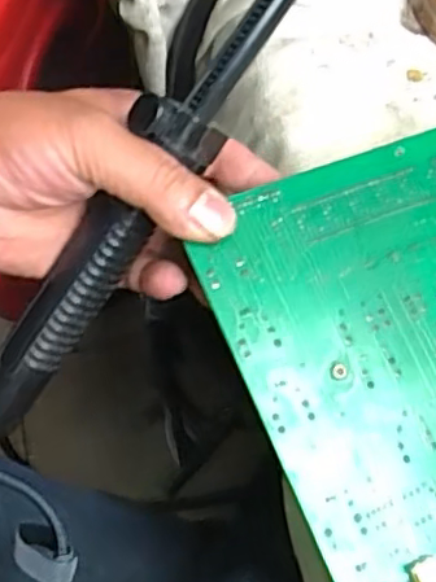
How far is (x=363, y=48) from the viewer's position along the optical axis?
0.375m

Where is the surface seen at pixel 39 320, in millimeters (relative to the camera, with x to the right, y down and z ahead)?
(-75, 12, 325)

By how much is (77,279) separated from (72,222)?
2.6cm

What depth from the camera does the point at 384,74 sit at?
37.4 cm

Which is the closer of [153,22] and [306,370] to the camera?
[306,370]

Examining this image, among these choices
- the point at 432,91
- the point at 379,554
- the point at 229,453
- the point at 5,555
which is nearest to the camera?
the point at 379,554

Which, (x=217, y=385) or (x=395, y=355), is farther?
(x=217, y=385)

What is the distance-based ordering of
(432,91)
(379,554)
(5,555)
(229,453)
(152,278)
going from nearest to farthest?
(379,554)
(152,278)
(432,91)
(5,555)
(229,453)

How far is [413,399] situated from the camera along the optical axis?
0.295 metres

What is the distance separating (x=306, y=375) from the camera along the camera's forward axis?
289mm

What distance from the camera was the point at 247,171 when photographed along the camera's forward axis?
32.6cm

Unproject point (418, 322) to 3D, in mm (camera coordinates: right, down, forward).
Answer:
(80, 12, 307)

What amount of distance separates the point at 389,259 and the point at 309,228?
0.117 feet

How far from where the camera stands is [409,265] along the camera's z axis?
1.033ft

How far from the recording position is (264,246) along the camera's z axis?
0.303 metres

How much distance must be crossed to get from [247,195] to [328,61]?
10.7cm

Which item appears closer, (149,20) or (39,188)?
(39,188)

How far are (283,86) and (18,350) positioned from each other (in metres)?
0.177

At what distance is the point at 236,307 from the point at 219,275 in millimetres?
14

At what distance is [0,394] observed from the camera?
0.334 meters

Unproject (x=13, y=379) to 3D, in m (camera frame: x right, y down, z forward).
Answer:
(-0.088, 0.038, 0.332)

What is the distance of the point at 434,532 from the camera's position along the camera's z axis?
283mm

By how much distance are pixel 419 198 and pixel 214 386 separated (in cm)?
35.4
